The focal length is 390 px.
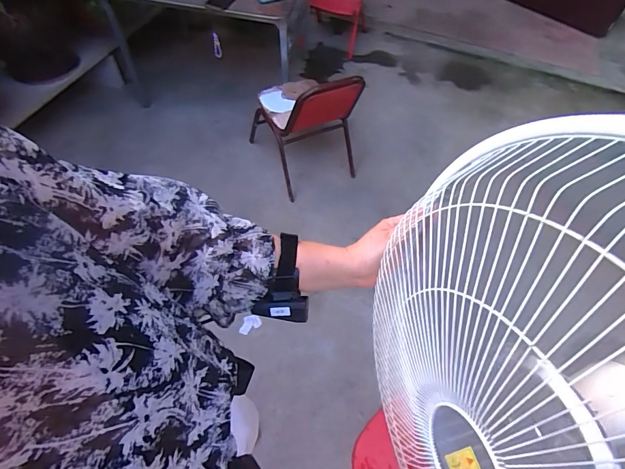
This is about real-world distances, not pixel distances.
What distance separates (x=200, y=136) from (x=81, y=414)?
1.925m

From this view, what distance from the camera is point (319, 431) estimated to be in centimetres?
121.0

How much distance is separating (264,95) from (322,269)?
1.391 m

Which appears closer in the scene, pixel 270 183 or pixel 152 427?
pixel 152 427

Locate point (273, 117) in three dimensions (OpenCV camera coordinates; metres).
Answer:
(-0.159, -0.492, 1.636)

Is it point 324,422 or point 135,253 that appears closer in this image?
point 135,253

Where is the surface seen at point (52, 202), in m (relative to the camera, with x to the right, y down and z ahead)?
(-0.179, -0.022, 0.278)

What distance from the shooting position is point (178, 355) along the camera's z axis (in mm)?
305

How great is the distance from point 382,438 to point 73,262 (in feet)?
3.762

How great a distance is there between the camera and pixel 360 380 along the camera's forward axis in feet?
4.253

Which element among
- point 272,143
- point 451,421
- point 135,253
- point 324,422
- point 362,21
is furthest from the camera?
point 362,21

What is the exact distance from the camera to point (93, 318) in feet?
0.849

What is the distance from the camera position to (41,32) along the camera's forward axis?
64.51 inches

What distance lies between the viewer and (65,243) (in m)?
0.270

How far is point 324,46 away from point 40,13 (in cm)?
154.4

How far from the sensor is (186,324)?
1.192 ft

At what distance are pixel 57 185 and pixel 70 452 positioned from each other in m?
0.174

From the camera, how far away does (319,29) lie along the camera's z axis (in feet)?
8.436

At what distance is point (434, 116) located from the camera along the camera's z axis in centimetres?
212.8

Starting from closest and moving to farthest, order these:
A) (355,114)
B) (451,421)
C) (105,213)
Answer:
1. (105,213)
2. (451,421)
3. (355,114)

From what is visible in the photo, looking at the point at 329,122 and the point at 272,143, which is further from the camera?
the point at 272,143

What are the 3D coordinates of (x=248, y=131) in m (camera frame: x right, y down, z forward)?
(-0.320, -0.521, 1.985)

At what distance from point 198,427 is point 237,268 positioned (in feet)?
0.527
